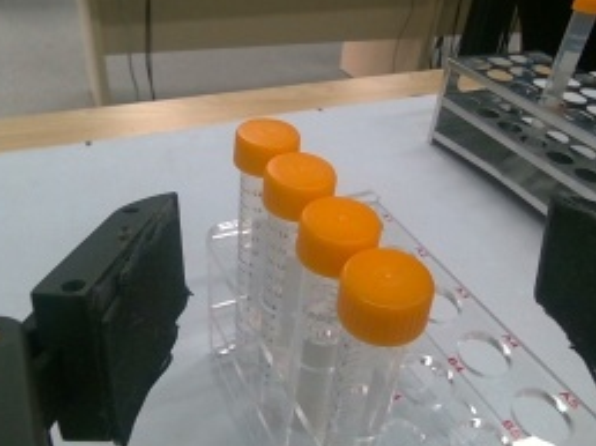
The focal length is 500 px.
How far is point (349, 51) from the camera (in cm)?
230.8
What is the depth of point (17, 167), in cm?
34.0
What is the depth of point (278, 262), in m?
0.15
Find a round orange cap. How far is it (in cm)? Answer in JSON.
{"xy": [338, 234], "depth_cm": 12.1}
